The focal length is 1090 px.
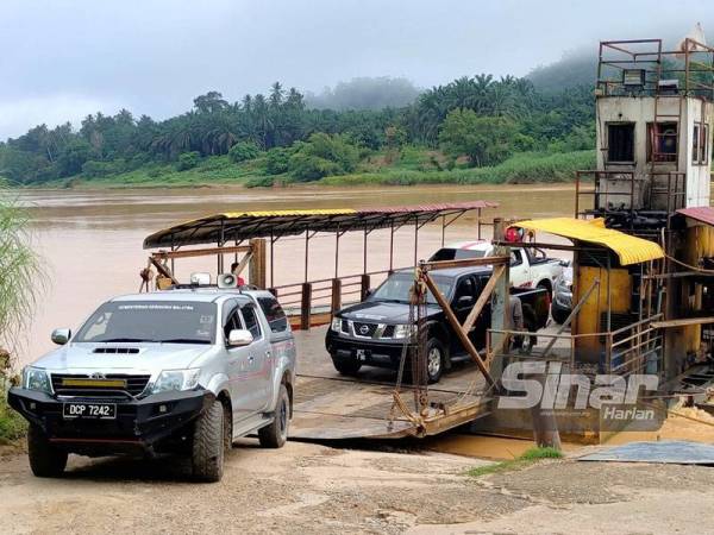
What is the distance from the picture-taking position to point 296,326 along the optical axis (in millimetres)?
19125

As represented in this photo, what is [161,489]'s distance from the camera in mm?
7863

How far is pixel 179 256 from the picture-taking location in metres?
15.0

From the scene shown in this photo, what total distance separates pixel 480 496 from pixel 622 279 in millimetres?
8487

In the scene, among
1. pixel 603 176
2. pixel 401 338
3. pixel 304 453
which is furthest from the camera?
pixel 603 176

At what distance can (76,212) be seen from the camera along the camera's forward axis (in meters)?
69.6

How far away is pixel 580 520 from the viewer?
7000 mm

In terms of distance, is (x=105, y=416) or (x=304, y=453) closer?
(x=105, y=416)

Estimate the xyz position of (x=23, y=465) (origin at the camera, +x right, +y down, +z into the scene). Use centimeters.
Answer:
(-276, 164, 902)

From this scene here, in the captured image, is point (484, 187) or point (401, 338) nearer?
point (401, 338)

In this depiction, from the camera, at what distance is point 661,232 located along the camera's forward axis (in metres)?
15.8

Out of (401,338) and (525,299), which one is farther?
(525,299)

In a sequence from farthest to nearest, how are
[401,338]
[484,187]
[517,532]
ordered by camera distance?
1. [484,187]
2. [401,338]
3. [517,532]

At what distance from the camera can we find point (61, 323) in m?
25.8

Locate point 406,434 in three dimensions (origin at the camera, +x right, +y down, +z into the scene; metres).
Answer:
(0.52, 1.75, 11.41)

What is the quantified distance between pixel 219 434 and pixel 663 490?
3.30 meters

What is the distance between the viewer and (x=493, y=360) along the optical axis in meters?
13.0

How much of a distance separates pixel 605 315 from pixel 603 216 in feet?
4.99

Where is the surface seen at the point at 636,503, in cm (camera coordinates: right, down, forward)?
(192, 162, 747)

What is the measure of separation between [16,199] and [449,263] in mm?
4640

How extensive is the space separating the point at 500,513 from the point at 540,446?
169 inches

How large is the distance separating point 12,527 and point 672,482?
4.81 metres

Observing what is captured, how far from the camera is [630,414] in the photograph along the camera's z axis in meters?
13.4
